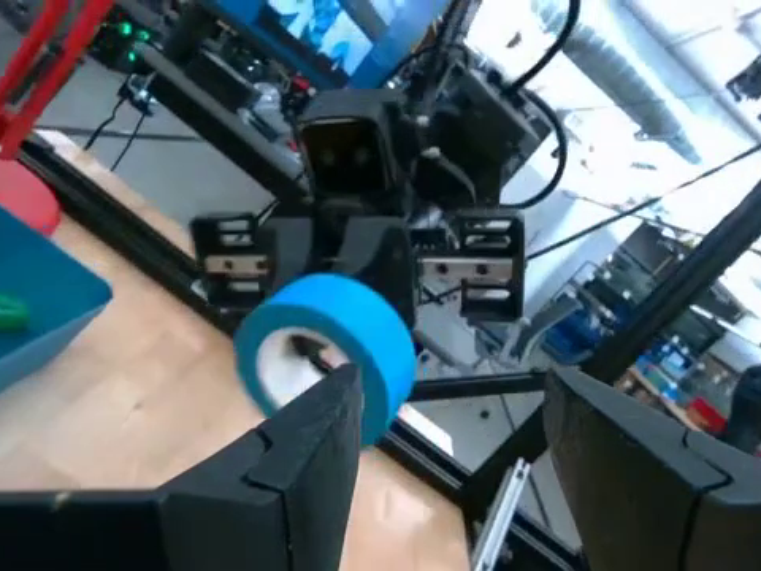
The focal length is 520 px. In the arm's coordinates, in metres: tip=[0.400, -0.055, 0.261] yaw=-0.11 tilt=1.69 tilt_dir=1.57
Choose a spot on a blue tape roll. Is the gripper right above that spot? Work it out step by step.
Blue tape roll: at (325, 308)
Going straight down, the gripper lands: below the picture
Error right in the picture: about -0.029 m
Error up in the picture: about 0.060 m
Picture right, in the arm's axes = (cos(yaw), sin(yaw)) = (cos(-0.11), sin(-0.11)) = (0.994, -0.110)
Picture up, in the arm's axes = (-sin(yaw), cos(yaw)) = (0.110, 0.994)
Move = error right * picture right + error up * picture up = -0.029 * (0.994, -0.110) + 0.060 * (0.110, 0.994) = (-0.022, 0.063) m
Target = tip + move = (0.400, -0.055) + (-0.022, 0.063) = (0.378, 0.008) m
Distance to move = sqrt((-0.022)^2 + 0.063^2) = 0.067 m
Lined up (within 0.02 m)? 0.067 >= 0.02, so no
